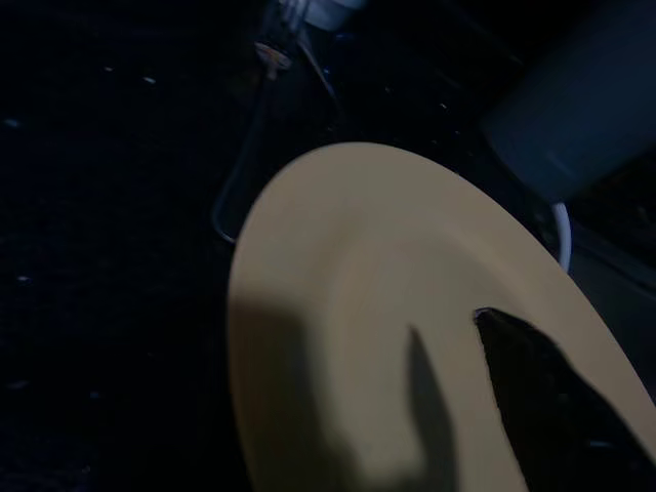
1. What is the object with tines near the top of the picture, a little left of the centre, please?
A fork
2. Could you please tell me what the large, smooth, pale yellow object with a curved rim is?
A plate
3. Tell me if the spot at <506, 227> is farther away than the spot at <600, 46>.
No
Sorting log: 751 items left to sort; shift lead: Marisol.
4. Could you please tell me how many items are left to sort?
751 items
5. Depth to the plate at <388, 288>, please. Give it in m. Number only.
0.155
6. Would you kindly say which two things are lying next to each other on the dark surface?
The fork is lying next to the plate.
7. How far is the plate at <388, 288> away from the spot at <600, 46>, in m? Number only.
0.262
